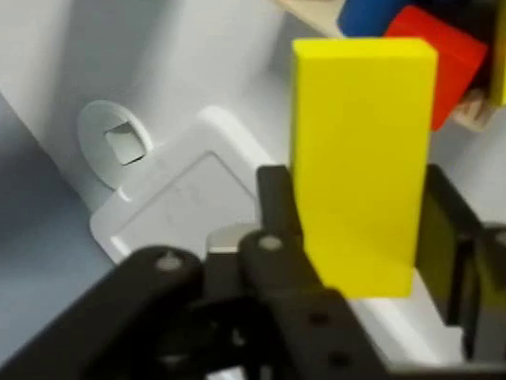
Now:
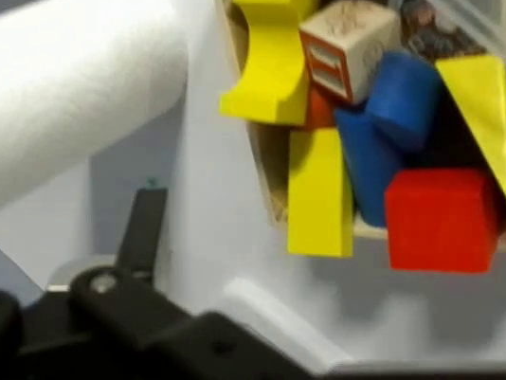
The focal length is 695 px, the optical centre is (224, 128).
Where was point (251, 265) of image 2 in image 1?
[228, 93]
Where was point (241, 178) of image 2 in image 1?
[244, 6]
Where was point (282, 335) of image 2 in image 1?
[244, 173]
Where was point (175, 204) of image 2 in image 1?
[165, 21]
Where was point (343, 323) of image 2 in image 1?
hidden
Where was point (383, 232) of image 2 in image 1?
hidden
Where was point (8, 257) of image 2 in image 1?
out of view
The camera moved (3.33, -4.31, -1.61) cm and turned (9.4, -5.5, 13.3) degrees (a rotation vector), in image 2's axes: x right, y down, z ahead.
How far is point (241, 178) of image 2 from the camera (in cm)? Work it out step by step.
Same point in image 1: (244, 6)
Lens distortion: small
Corrected for the turn = (244, 6) rotated by (-9.4, 5.5, -13.3) degrees = (295, 111)
Shift in y = 111 - 178 = -67 px
Pixels from centre = 111 - 128 = -17 px
Depth = (focal length * move down - pixels from centre * move ahead) / shift = (695 * (-4.31) - (-17) * (-1.61)) / (-67) = (-2995.45 - 27.37) / (-67) = -3022.82 / (-67) = 45.1 cm
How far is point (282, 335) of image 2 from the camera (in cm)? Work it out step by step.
Same point in image 1: (244, 173)
Lens distortion: small
Corrected for the turn = (244, 173) rotated by (-9.4, 5.5, -13.3) degrees = (336, 276)
Shift in y = 276 - 335 = -59 px
Pixels from centre = 276 - 128 = 148 px
Depth = (focal length * move down - pixels from centre * move ahead) / shift = (695 * (-4.31) - 148 * (-1.61)) / (-59) = (-2995.45 - (-238.28)) / (-59) = -2757.17 / (-59) = 46.7 cm
